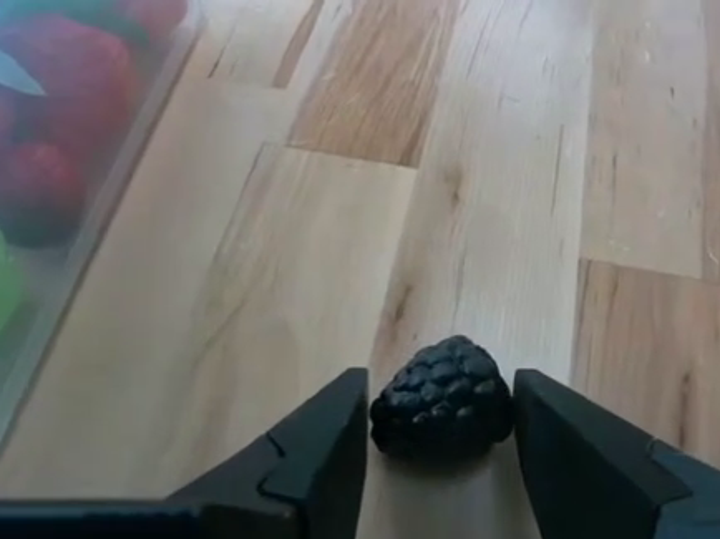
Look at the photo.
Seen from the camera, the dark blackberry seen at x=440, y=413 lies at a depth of 10 centimeters.
